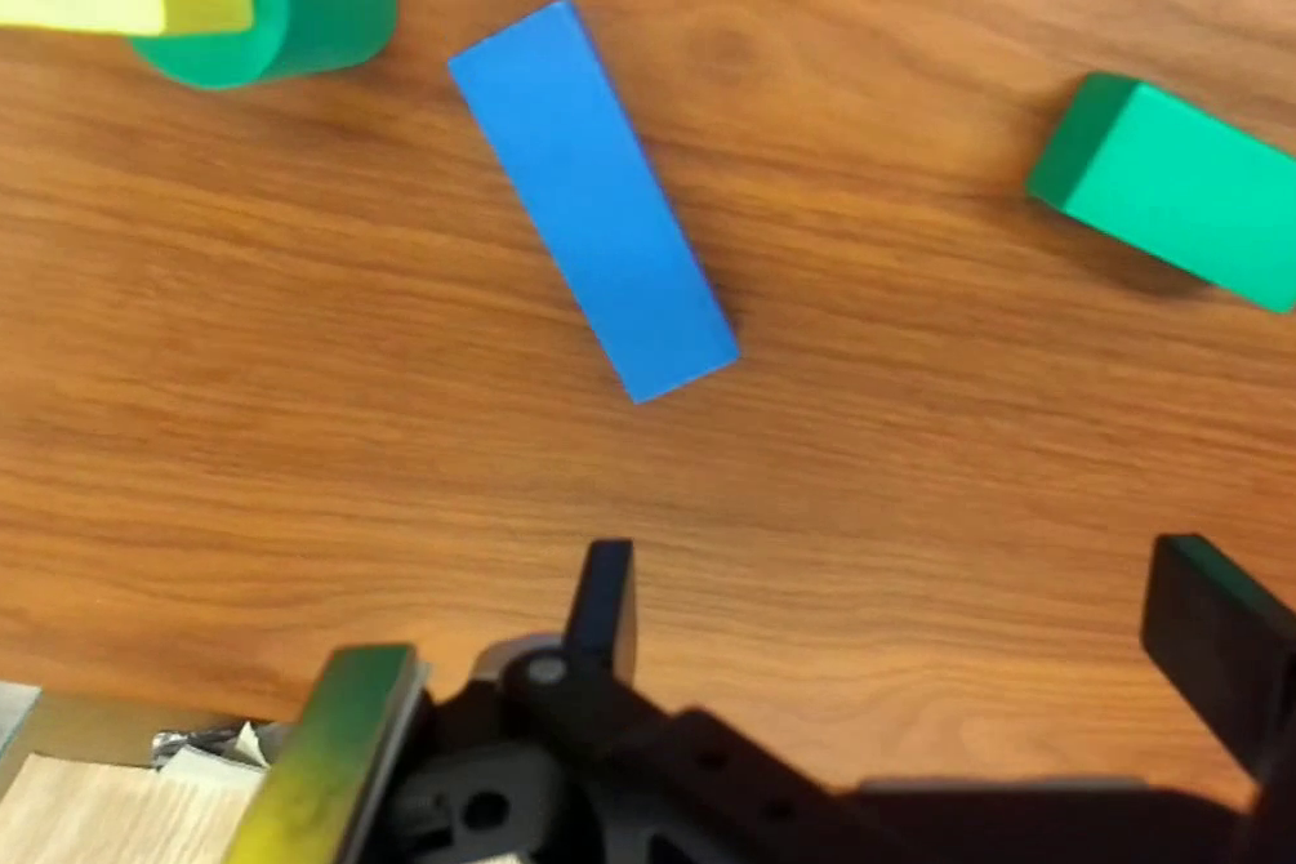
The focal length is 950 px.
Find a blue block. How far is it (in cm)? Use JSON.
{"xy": [533, 79], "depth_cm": 20.2}
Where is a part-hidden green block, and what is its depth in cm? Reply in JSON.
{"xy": [1152, 172], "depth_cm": 18.8}
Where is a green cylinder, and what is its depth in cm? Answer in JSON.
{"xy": [298, 47], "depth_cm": 16.8}
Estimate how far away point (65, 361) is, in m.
0.244
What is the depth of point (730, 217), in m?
0.233
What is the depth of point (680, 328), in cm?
22.2
